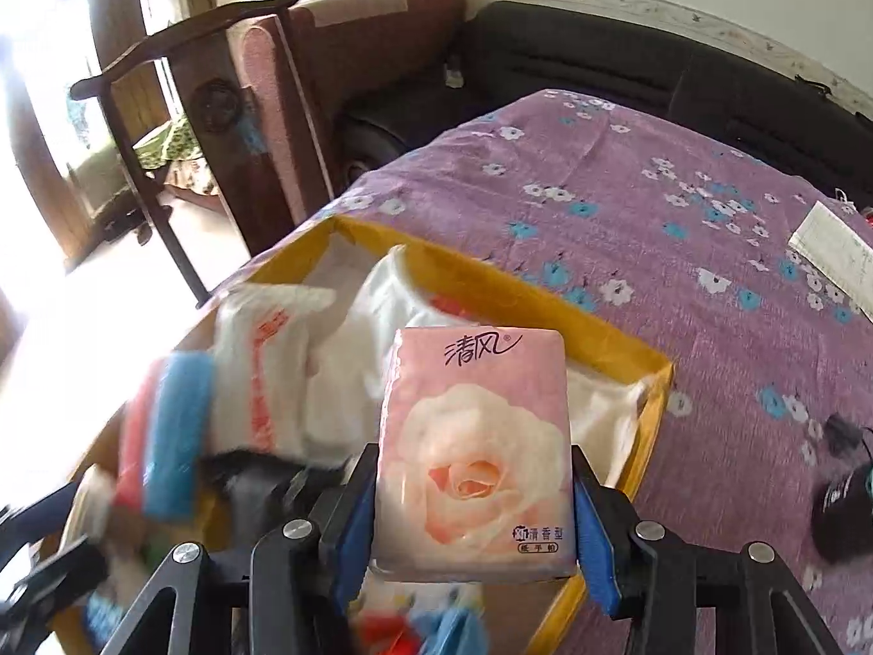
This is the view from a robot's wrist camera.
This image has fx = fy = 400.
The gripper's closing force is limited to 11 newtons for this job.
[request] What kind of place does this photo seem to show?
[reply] It looks like a room in a home, with a wooden chair and a dark sofa.
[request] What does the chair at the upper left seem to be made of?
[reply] It seems to be made of dark wood.
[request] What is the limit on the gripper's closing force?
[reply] 11 newtons
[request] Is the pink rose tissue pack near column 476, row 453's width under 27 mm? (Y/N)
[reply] N.
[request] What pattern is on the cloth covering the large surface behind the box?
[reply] It has small white and blue flowers scattered over a purple background.
